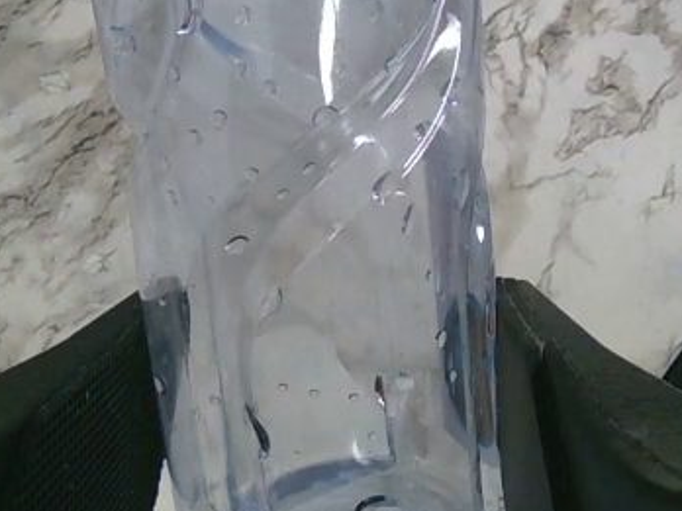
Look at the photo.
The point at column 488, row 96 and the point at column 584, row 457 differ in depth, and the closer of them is the point at column 584, row 457.
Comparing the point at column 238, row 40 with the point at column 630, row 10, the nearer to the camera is the point at column 238, row 40.
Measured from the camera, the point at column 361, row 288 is 0.120m away.
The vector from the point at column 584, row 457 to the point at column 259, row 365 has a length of 0.051m.
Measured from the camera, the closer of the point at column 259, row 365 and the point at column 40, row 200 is the point at column 259, row 365.
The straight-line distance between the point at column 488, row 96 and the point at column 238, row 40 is 0.295m.
